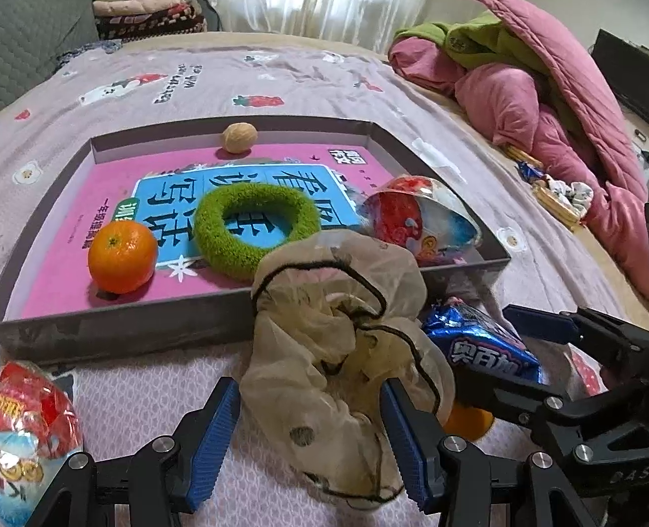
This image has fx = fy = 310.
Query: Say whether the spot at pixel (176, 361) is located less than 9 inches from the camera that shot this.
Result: Yes
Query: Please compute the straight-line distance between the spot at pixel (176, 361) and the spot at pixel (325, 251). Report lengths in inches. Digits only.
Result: 3
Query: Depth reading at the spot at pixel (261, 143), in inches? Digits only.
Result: 11
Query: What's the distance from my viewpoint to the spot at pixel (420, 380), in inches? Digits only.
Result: 4
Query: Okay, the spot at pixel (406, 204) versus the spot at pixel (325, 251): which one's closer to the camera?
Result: spot at pixel (325, 251)
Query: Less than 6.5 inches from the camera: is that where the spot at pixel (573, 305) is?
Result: No
